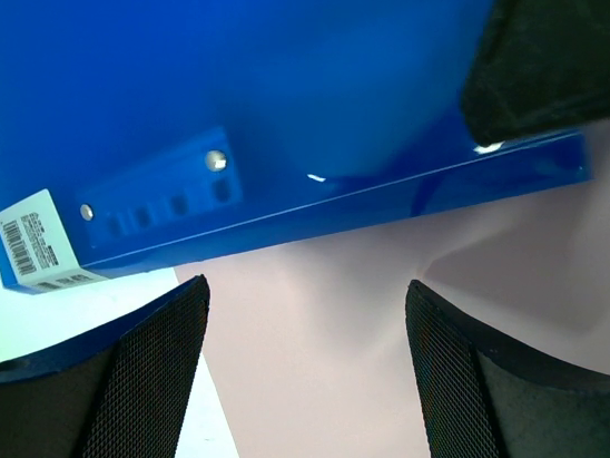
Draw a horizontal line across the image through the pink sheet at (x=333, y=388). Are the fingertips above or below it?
The fingertips appear above the pink sheet at (x=333, y=388) in the image.
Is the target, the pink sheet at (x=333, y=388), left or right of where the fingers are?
That's right.
